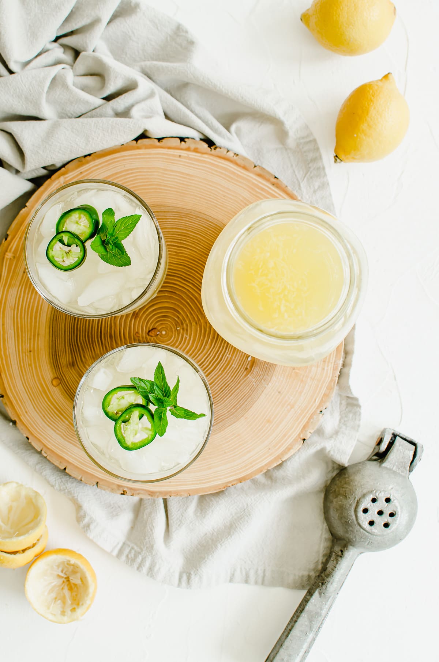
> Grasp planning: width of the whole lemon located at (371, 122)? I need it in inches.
2.2
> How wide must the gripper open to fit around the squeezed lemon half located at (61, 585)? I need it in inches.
2.4
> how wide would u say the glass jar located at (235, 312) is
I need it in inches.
4.4
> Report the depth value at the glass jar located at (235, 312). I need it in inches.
18.6
